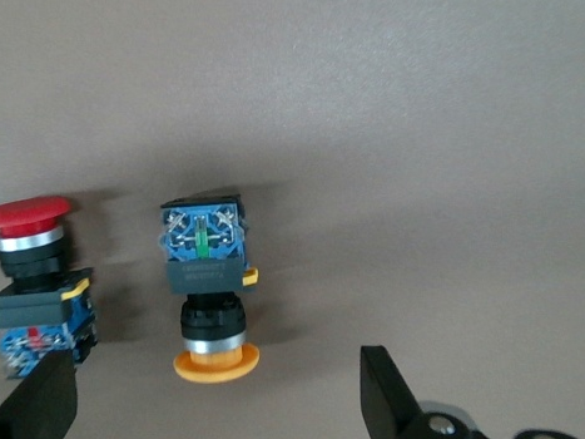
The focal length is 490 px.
how much sideways and how much vertical for the gripper to target the red button located at (35, 284)
(in m) Answer: Left 0.088 metres, then up 0.004 metres
What's the approach distance from the fingertips to the yellow button located at (207, 284)? (in m) Answer: ~0.053 metres
If the hand keeps moving straight where it points, how far until the fingertips are level with the red button located at (35, 284)? (in m) Answer: ~0.062 metres
How much should the hand move in the plane perpendicular to the gripper's axis to point right at the yellow button located at (207, 284)? (in m) Answer: Left 0.008 metres, then up 0.008 metres
